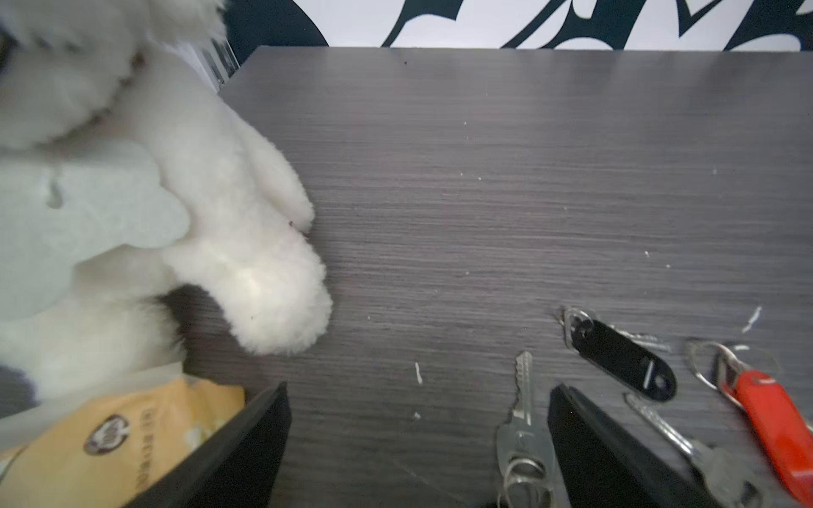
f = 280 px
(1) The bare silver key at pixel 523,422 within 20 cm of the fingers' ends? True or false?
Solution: true
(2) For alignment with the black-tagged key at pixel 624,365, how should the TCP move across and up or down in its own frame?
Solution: right 10.6 cm / down 2.6 cm
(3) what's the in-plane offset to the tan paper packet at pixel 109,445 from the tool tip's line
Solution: left 9.8 cm / down 0.7 cm
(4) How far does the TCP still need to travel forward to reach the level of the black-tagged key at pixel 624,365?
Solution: roughly 3.9 cm
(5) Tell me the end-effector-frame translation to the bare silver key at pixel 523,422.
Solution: right 5.1 cm / down 3.8 cm / forward 2.0 cm
